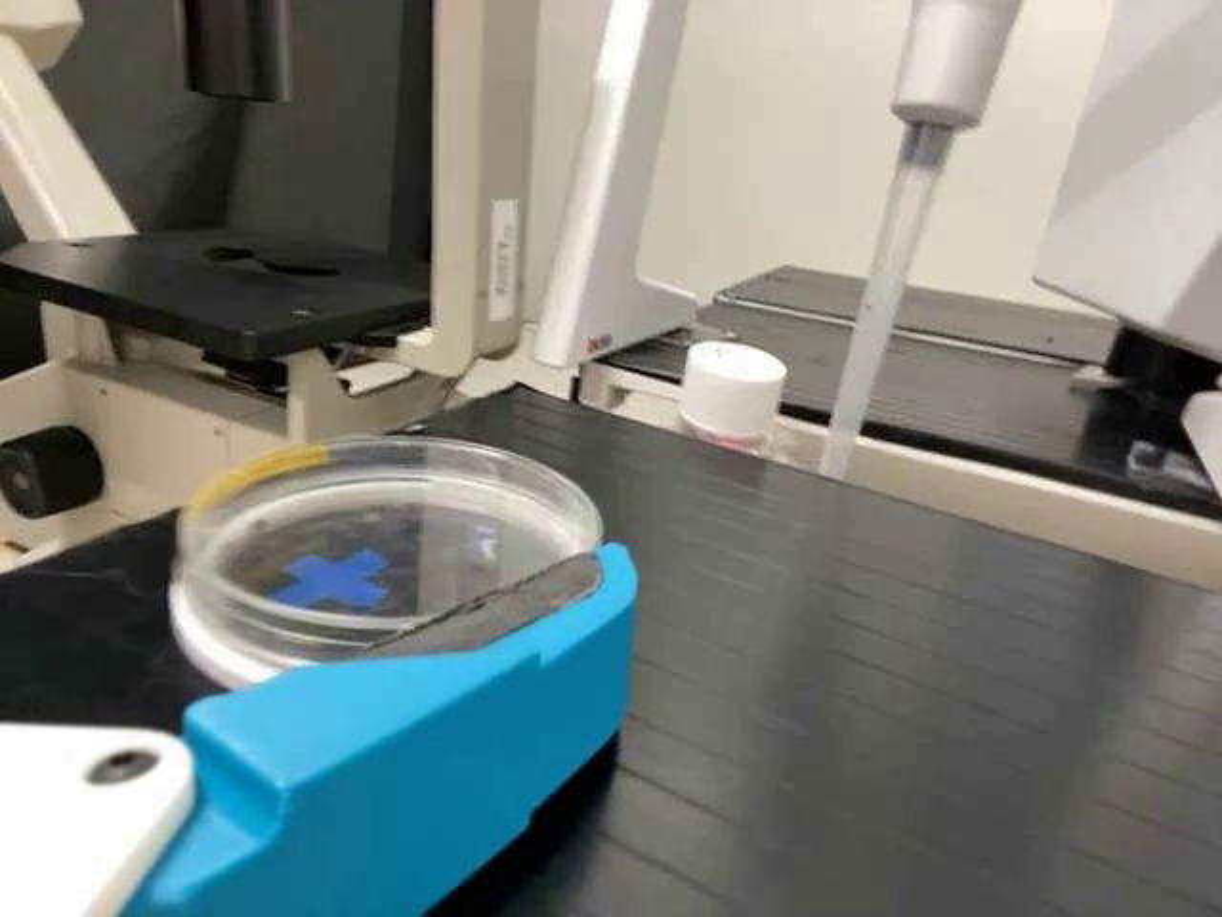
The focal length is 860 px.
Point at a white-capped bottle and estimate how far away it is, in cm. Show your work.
Location: (732, 394)
Edge pixels: (681, 382), (777, 405)
Size in pixels = √((777 - 681)² + (405 - 382)²) = 99 px
True size ≈ 3.2 cm
Depth = focal length × true size / size in pixels = 860 × 3.2 / 99 = 27.8 cm
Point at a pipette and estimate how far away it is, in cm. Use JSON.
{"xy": [917, 213], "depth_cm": 26.3}
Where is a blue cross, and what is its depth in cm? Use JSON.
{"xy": [333, 579], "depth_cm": 15.5}
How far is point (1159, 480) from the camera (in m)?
0.281
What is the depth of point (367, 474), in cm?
18.8
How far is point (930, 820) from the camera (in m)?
0.127
